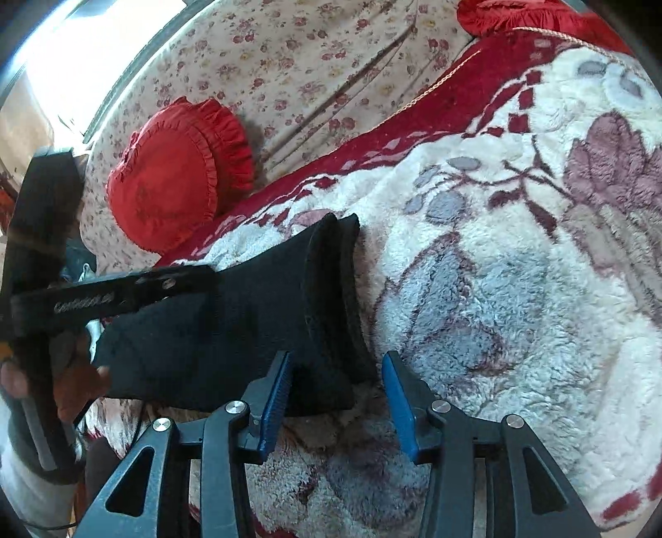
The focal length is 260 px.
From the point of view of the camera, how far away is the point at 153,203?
0.411m

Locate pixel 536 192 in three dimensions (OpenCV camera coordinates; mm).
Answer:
(127, -64, 113)

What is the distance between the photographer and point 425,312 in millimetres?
120

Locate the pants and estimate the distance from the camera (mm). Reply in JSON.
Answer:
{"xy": [331, 290], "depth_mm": 132}

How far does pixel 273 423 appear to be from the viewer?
78 mm

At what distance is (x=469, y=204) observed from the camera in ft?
0.425

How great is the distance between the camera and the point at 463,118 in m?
0.203

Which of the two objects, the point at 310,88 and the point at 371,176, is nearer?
the point at 371,176

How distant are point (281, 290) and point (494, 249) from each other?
0.117m

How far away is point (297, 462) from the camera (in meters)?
0.119

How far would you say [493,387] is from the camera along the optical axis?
84mm

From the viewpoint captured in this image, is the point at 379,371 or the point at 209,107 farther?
the point at 209,107

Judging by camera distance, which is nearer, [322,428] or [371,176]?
[322,428]

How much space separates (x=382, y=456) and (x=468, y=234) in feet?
0.394

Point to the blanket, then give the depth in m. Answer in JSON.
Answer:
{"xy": [517, 290], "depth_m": 0.092}

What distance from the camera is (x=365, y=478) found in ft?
0.325

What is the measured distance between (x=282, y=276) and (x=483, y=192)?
13.6 centimetres

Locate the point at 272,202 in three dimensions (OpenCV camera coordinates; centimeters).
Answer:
(-7.5, -11.5, 30.1)

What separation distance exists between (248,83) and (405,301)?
573mm

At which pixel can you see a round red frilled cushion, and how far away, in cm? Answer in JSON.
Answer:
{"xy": [174, 182], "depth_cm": 38.9}
